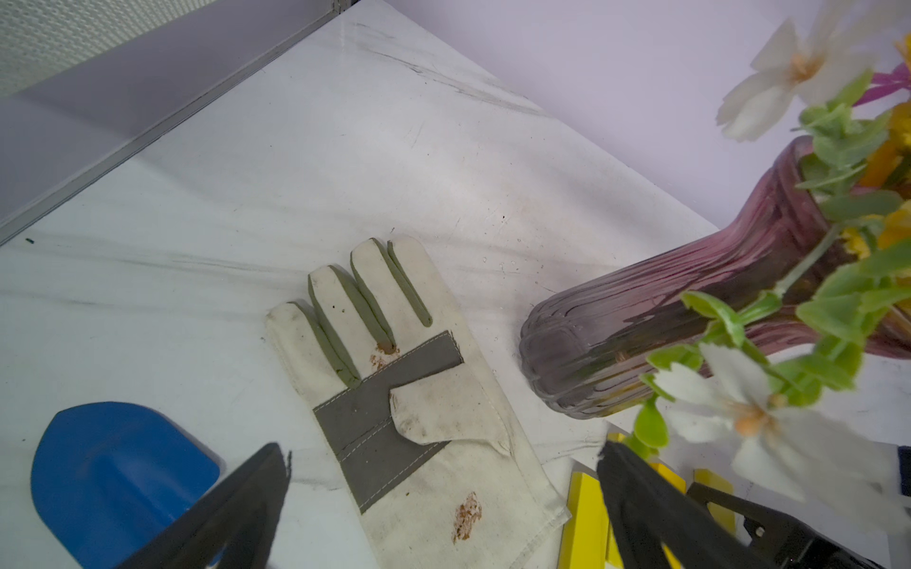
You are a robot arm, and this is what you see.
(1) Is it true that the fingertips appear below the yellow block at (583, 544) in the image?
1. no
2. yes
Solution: 1. no
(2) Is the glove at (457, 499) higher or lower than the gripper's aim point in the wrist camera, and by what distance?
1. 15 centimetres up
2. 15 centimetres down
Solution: 2. 15 centimetres down
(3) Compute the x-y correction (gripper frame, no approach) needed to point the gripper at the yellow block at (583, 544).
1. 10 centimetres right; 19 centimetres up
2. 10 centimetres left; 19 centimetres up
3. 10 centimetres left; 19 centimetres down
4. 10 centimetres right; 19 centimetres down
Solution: 4. 10 centimetres right; 19 centimetres down
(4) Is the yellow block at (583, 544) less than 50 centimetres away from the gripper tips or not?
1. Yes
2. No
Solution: 1. Yes
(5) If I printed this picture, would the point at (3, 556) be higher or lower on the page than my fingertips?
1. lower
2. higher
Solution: 1. lower
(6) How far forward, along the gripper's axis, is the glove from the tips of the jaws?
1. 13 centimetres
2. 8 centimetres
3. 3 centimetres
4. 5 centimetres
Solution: 2. 8 centimetres
